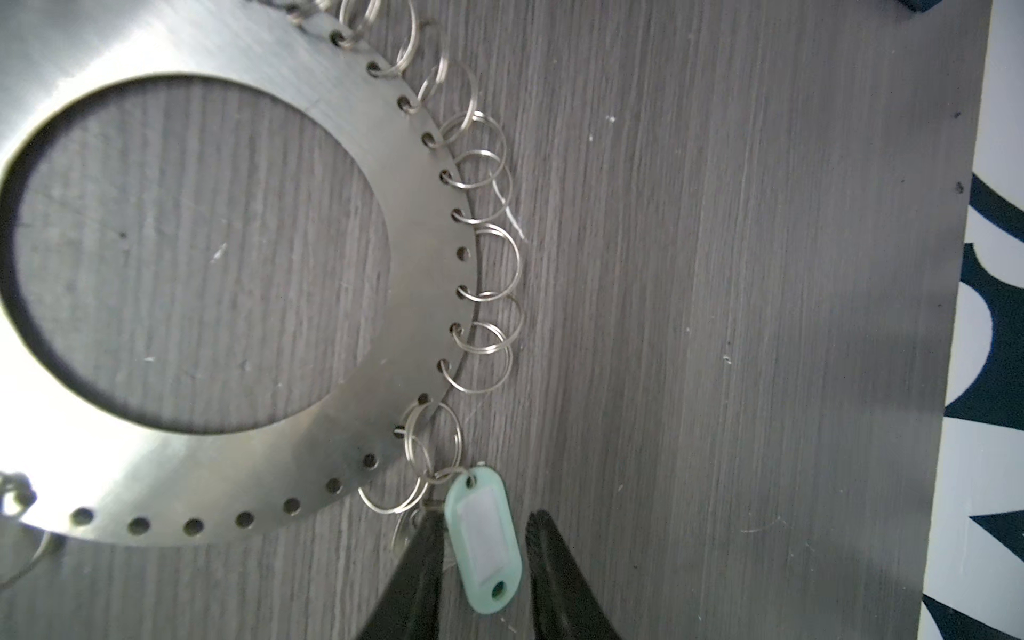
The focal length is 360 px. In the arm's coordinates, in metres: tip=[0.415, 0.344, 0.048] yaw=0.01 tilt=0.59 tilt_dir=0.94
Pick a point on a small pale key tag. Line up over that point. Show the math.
Small pale key tag: at (478, 516)
Where the gripper would land: (455, 486)
Gap right in the picture ≈ 0.007 m
Gap up in the picture ≈ -0.010 m
Picture right, in the arm's axes = (cos(yaw), sin(yaw)) = (cos(0.01), sin(0.01)) = (1.000, 0.010)
Picture up, in the arm's axes = (-sin(yaw), cos(yaw)) = (-0.010, 1.000)
Move = gap right · picture right + gap up · picture up = 0.007 · (1.000, 0.010) + (-0.010) · (-0.010, 1.000) = (0.007, -0.010) m
New position = tip + move = (0.415, 0.344) + (0.007, -0.010) = (0.422, 0.334) m
Distance to move = √(0.007² + (-0.010)²) = 0.012 m
Lined up to begin with (within 0.02 m)? 0.012 < 0.02, so yes
